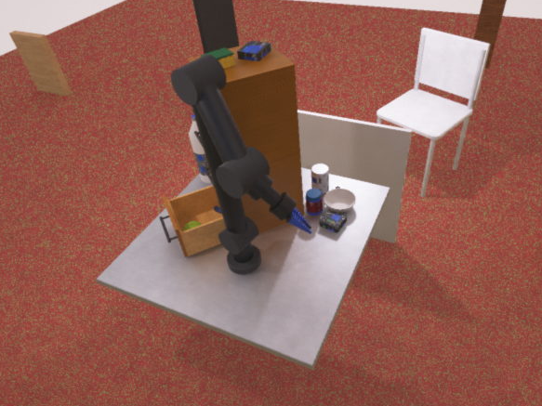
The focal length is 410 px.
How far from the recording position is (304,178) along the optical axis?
1810 mm

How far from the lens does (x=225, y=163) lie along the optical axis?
3.321 feet

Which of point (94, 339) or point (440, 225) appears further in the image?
point (440, 225)

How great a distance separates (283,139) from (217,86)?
389 millimetres

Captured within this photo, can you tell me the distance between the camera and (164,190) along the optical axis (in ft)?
9.430

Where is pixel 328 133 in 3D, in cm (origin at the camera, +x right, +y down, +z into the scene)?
(28.6, -34.6, 203.3)

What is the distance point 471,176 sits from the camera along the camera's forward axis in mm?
2660

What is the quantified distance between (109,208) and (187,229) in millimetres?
1468

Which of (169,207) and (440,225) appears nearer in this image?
(169,207)

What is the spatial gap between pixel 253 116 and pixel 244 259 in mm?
487

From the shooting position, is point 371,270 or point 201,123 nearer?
point 201,123

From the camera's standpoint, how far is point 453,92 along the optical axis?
2467 mm

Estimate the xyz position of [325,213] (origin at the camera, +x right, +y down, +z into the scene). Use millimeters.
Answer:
(213, 39, 1592)

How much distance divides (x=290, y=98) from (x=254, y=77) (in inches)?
5.71

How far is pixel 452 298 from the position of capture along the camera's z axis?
200.0 centimetres

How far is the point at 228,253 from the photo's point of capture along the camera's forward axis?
1488mm

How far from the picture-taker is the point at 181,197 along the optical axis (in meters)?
1.606
